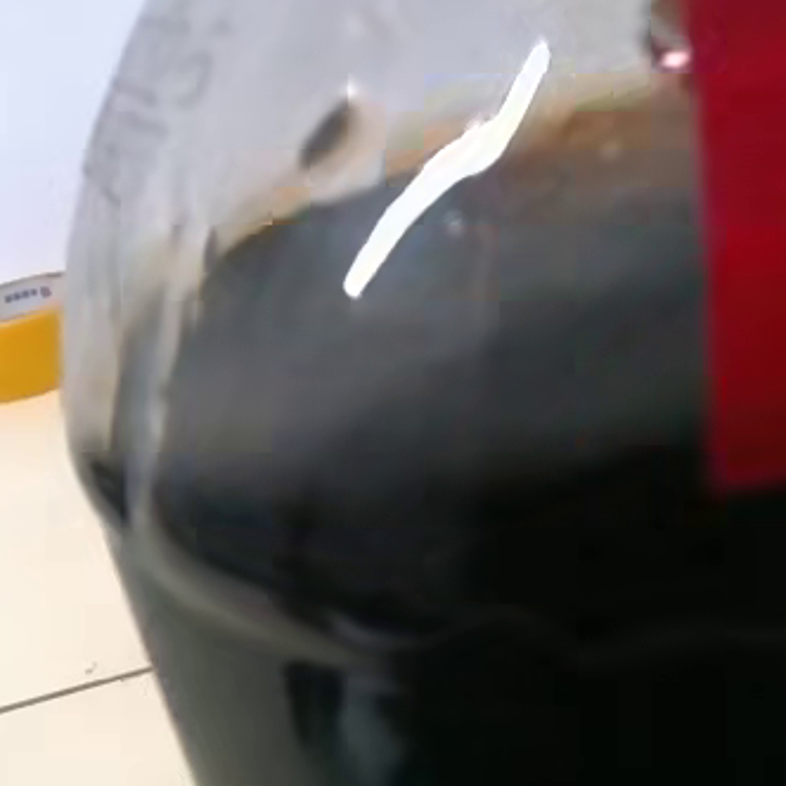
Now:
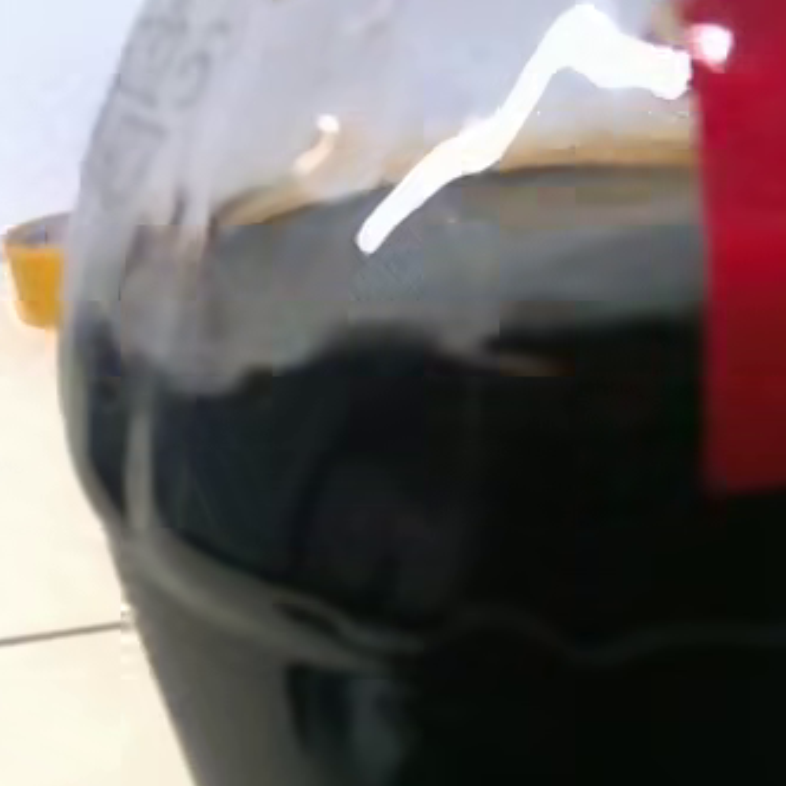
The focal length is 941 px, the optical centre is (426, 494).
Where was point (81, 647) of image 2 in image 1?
[50, 716]
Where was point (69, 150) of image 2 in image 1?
[24, 218]
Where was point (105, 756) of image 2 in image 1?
out of view
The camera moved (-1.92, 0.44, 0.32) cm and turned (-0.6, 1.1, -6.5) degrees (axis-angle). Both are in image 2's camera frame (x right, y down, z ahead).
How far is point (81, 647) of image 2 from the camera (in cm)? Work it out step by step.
Match in image 1: (50, 716)
Lens distortion: small
Corrected for the turn = (50, 716) rotated by (0.6, -1.1, 6.5) degrees = (7, 662)
Disparity in x = 7 − 81 = -74 px
Pixels from centre = 7 − 426 = -419 px
Depth = (focal length × move right − pixels from centre × move ahead) ÷ disparity = (941 × (-1.92) − (-419) × 0.32) ÷ (-74) = (-1806.72 − (-134.08)) ÷ (-74) = -1672.64 ÷ (-74) = 22.6 cm
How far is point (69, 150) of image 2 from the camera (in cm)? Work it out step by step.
Match in image 1: (24, 218)
Lens distortion: small
Corrected for the turn = (24, 218) rotated by (0.6, -1.1, 6.5) degrees = (36, 160)
Disparity in x = 36 − 69 = -33 px
Pixels from centre = 36 − 426 = -390 px
Depth = (focal length × move right − pixels from centre × move ahead) ÷ disparity = (941 × (-1.92) − (-390) × 0.32) ÷ (-33) = (-1806.72 − (-124.8)) ÷ (-33) = -1681.92 ÷ (-33) = 51.0 cm
